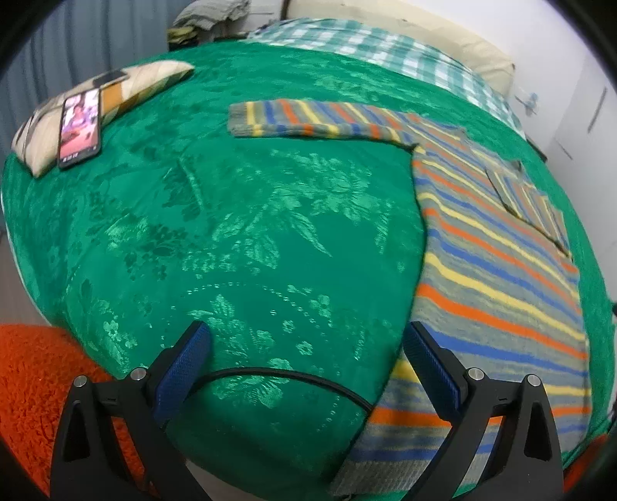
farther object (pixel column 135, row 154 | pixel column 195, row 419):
pixel column 135, row 154
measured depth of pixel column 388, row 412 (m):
0.10
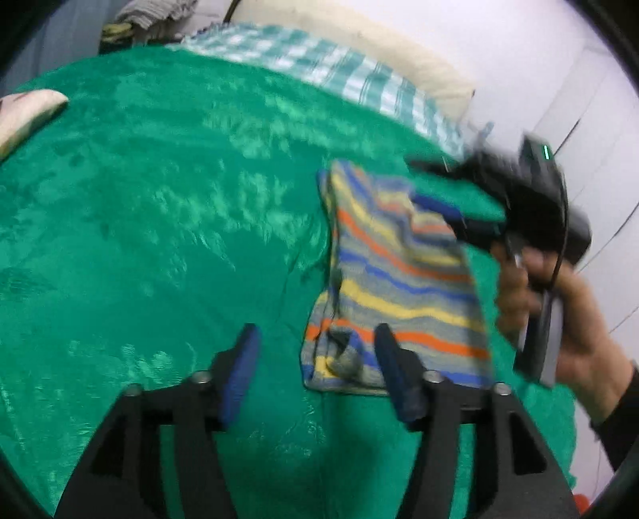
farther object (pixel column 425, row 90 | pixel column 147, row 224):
pixel column 425, row 90
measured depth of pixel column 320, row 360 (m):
0.14
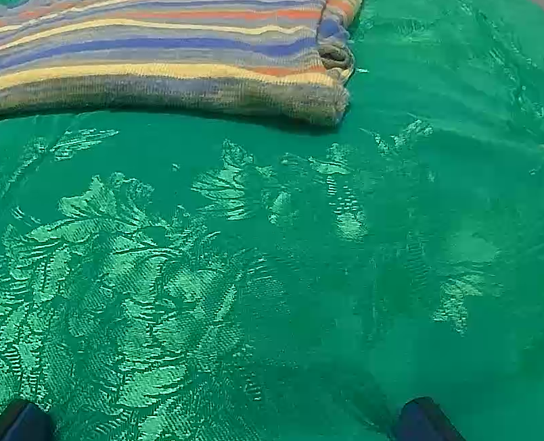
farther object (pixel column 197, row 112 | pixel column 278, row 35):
pixel column 278, row 35
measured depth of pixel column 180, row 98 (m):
0.18
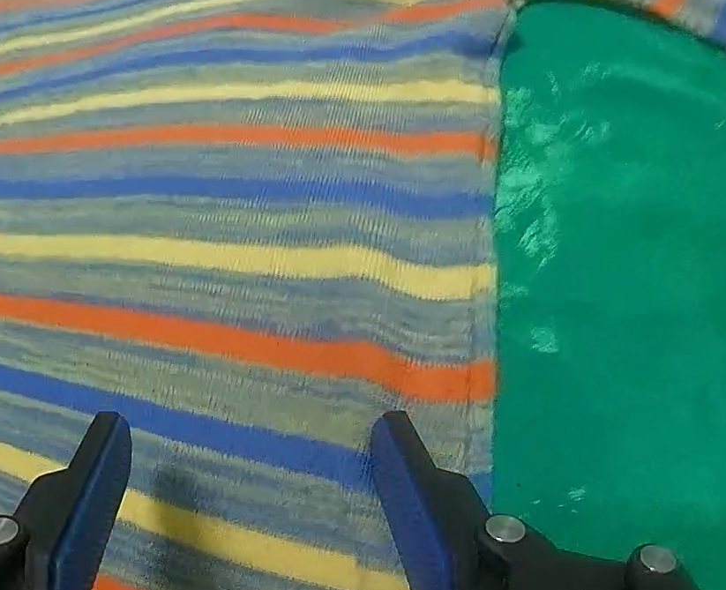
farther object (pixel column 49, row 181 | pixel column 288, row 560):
pixel column 49, row 181
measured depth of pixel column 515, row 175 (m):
0.16
